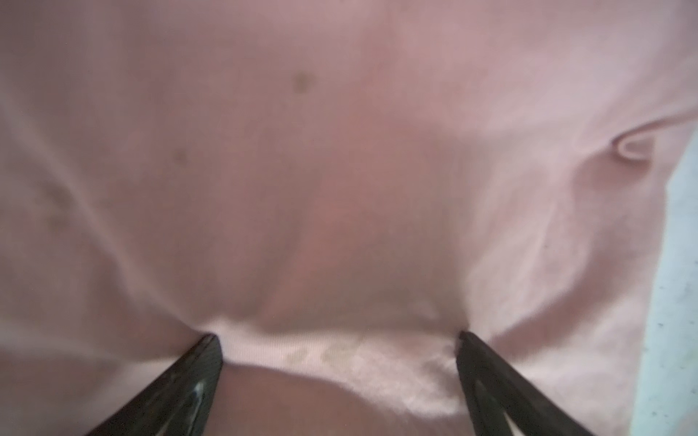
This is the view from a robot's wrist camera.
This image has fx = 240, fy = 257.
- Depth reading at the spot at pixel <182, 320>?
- 0.095 m
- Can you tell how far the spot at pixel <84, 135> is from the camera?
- 0.075 m
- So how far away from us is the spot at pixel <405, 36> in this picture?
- 0.072 m
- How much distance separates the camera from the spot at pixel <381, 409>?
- 0.100 m
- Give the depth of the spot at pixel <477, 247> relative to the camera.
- 0.086 m
